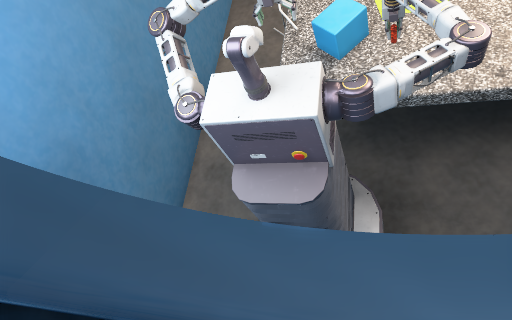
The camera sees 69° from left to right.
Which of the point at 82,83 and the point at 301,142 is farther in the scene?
the point at 82,83

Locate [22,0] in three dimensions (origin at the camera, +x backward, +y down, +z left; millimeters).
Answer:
(-1454, -627, 918)

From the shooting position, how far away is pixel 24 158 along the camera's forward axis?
144.4cm

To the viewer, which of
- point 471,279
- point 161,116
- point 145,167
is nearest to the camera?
point 471,279

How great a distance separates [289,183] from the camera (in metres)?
1.154

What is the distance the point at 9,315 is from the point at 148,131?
1.137m

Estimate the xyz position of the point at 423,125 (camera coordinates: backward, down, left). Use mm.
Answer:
(-2227, -208, -1008)

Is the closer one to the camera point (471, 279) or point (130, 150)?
point (471, 279)

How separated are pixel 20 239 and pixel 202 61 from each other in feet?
9.603

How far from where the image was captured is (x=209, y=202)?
246.1 centimetres

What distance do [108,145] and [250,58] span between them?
3.980 ft

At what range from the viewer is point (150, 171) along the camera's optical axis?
2191mm

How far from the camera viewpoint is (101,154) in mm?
1826

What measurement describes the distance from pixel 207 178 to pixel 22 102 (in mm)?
1303

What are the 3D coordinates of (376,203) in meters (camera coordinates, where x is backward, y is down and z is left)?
(-1.837, 0.216, -0.598)

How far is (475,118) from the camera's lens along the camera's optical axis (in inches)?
84.40

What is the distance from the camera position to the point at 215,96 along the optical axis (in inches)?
42.60

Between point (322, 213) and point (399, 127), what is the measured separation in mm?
1296

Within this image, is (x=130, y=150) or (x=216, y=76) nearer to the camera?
(x=216, y=76)

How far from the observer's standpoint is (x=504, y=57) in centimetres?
141.0

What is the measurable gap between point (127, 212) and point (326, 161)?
3.760 ft

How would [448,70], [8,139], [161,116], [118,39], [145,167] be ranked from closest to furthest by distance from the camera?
[448,70] < [8,139] < [118,39] < [145,167] < [161,116]

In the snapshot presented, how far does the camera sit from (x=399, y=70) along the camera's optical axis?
100.0 centimetres
